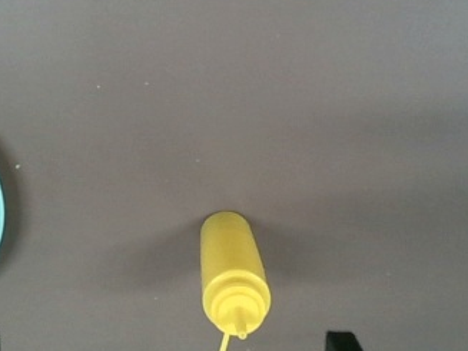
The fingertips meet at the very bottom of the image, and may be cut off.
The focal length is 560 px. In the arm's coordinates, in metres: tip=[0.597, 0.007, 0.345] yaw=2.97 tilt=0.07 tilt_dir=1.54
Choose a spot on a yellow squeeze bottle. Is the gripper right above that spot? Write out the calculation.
Yellow squeeze bottle: pixel (236, 292)
Where the gripper would land: (184, 139)
Gap right in the image ≈ 0.037 m
Gap up in the image ≈ -0.084 m
Image right, in the arm's axes = (cos(yaw), sin(yaw)) = (cos(2.97), sin(2.97)) = (-0.985, 0.171)
Image up, in the arm's axes = (-sin(yaw), cos(yaw)) = (-0.171, -0.985)
Move = gap right · image right + gap up · image up = 0.037 · (-0.985, 0.171) + (-0.084) · (-0.171, -0.985) = (-0.022, 0.089) m
New position = tip + move = (0.597, 0.007) + (-0.022, 0.089) = (0.575, 0.096) m
Length of the move = √((-0.022)² + 0.089²) = 0.092 m
Lined up (within 0.02 m)? 0.092 ≥ 0.02, so no
